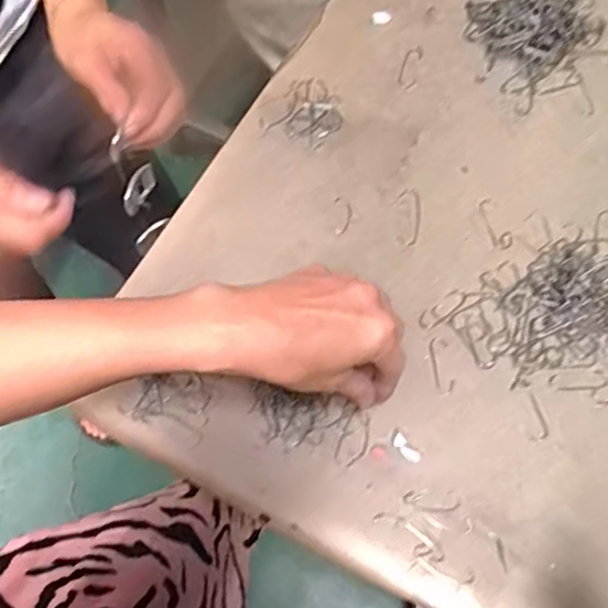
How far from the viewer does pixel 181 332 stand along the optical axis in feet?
1.028

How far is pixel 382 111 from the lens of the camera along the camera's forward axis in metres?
0.546

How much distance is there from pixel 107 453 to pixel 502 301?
92.9cm

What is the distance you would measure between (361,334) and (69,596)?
275mm

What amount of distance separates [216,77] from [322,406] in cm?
63.6

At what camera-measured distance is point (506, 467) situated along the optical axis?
424mm

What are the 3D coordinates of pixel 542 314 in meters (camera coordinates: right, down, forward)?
(0.175, 0.008, 0.466)

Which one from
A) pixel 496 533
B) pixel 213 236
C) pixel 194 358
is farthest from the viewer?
pixel 213 236

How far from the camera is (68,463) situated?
3.861 feet

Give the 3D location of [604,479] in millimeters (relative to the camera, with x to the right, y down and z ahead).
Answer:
(202, 118, 422)

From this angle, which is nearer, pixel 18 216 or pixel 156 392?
pixel 18 216

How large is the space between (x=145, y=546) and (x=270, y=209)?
28.6 centimetres

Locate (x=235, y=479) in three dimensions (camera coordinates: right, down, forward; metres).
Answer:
(-0.046, 0.118, 0.417)

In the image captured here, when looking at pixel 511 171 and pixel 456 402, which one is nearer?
pixel 456 402

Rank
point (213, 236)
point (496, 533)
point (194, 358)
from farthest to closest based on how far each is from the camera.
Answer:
point (213, 236), point (496, 533), point (194, 358)

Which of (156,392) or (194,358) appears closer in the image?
(194,358)

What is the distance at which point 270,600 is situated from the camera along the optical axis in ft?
3.611

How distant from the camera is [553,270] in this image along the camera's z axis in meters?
0.478

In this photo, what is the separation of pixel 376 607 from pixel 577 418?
77.6 centimetres

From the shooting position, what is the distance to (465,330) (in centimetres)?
46.6

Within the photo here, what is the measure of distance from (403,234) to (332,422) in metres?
0.161

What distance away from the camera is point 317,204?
508 mm

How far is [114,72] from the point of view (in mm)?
444
